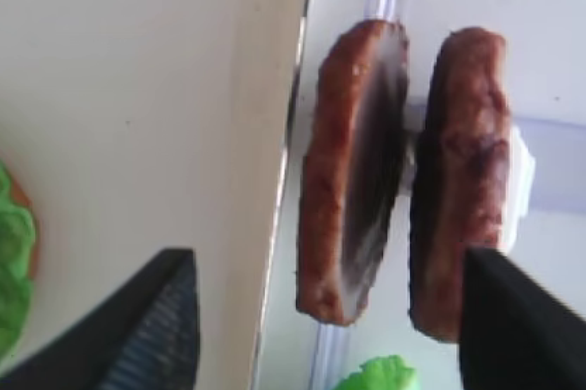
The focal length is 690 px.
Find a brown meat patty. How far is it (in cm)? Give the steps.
Location: (357, 152)
Edge pixels: (326, 321), (376, 19)
Apparent span = √((376 − 326)² + (321 − 19)²) = 306 px
Actual span ≈ 8.2 cm
Depth = focal length × actual span / apparent span = 690 × 8.2 / 306 = 18.5 cm
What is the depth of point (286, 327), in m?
0.271
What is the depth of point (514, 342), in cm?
9.3
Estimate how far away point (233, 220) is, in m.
0.262
